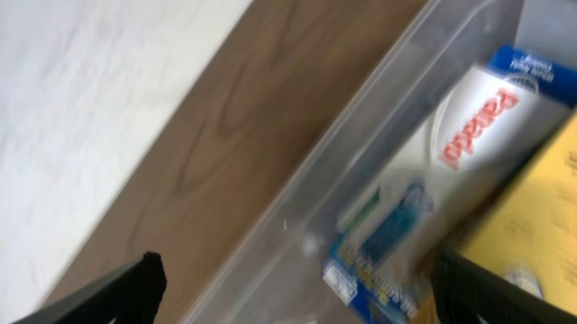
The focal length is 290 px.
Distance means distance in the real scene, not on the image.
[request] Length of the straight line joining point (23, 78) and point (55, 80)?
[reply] About 24 mm.
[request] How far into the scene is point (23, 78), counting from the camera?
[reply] Around 287 mm.
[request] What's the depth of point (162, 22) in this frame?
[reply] About 330 mm.
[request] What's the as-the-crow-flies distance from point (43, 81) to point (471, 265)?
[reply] Somewhere around 390 mm.
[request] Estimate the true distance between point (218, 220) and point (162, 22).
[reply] Straight line: 232 mm.
